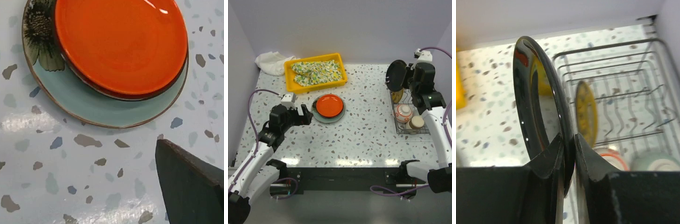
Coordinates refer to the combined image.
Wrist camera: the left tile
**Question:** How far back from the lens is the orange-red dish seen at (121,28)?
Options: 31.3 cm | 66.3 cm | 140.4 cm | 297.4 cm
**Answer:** 31.3 cm

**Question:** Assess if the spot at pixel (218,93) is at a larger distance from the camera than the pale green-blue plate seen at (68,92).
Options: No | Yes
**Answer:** Yes

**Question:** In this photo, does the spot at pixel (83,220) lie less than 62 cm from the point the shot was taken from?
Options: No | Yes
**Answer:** Yes

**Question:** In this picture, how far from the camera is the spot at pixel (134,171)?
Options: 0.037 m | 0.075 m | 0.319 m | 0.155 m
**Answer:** 0.319 m

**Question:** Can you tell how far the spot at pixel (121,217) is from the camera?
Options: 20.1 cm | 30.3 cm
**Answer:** 30.3 cm

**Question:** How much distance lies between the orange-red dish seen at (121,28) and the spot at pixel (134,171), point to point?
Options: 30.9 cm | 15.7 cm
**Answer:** 15.7 cm

